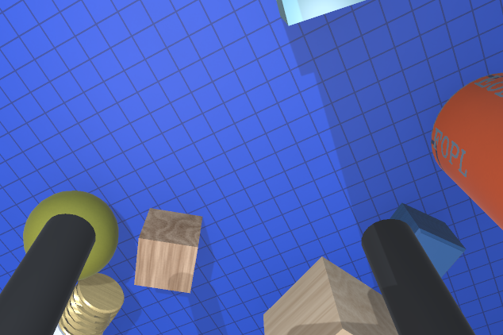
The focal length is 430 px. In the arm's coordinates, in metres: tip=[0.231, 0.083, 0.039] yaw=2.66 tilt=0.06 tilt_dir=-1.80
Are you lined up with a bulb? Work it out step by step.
Bulb: at (84, 323)
Spot straight below the gripper: (233, 110)
Gap right in the image ≈ -0.072 m
Gap up in the image ≈ -0.101 m
Image right, in the arm's axes = (cos(yaw), sin(yaw)) = (cos(2.66), sin(2.66)) = (-0.886, 0.463)
Image up, in the arm's axes = (-sin(yaw), cos(yaw)) = (-0.463, -0.886)
Move = gap right · image right + gap up · image up = -0.072 · (-0.886, 0.463) + (-0.101) · (-0.463, -0.886) = (0.111, 0.056) m
New position = tip + move = (0.231, 0.083) + (0.111, 0.056) = (0.342, 0.139) m
Length of the move = √(0.111² + 0.056²) = 0.124 m
Lined up (within 0.02 m)? 0.124 ≥ 0.02, so no
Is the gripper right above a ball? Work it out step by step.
Ball: at (82, 209)
Spot straight below the gripper: (233, 110)
Gap right in the image ≈ -0.066 m
Gap up in the image ≈ -0.039 m
Image right, in the arm's axes = (cos(yaw), sin(yaw)) = (cos(2.66), sin(2.66)) = (-0.886, 0.463)
Image up, in the arm's axes = (-sin(yaw), cos(yaw)) = (-0.463, -0.886)
Move = gap right · image right + gap up · image up = -0.066 · (-0.886, 0.463) + (-0.039) · (-0.463, -0.886) = (0.077, 0.004) m
New position = tip + move = (0.231, 0.083) + (0.077, 0.004) = (0.308, 0.087) m
Length of the move = √(0.077² + 0.004²) = 0.077 m
Lined up (within 0.02 m)? 0.077 ≥ 0.02, so no
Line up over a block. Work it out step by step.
Block: at (167, 250)
Spot straight below the gripper: (233, 110)
Gap right in the image ≈ -0.028 m
Gap up in the image ≈ -0.060 m
Image right, in the arm's axes = (cos(yaw), sin(yaw)) = (cos(2.66), sin(2.66)) = (-0.886, 0.463)
Image up, in the arm's axes = (-sin(yaw), cos(yaw)) = (-0.463, -0.886)
Move = gap right · image right + gap up · image up = -0.028 · (-0.886, 0.463) + (-0.060) · (-0.463, -0.886) = (0.053, 0.040) m
New position = tip + move = (0.231, 0.083) + (0.053, 0.040) = (0.284, 0.123) m
Length of the move = √(0.053² + 0.040²) = 0.066 m
Lined up before the move (within 0.02 m)? 0.066 ≥ 0.02, so no
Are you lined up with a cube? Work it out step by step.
Cube: at (332, 324)
Spot straight below the gripper: (233, 110)
Gap right in the image ≈ 0.047 m
Gap up in the image ≈ -0.085 m
Image right, in the arm's axes = (cos(yaw), sin(yaw)) = (cos(2.66), sin(2.66)) = (-0.886, 0.463)
Image up, in the arm's axes = (-sin(yaw), cos(yaw)) = (-0.463, -0.886)
Move = gap right · image right + gap up · image up = 0.047 · (-0.886, 0.463) + (-0.085) · (-0.463, -0.886) = (-0.002, 0.097) m
New position = tip + move = (0.231, 0.083) + (-0.002, 0.097) = (0.229, 0.180) m
Length of the move = √((-0.002)² + 0.097²) = 0.097 m
Lined up (within 0.02 m)? 0.097 ≥ 0.02, so no
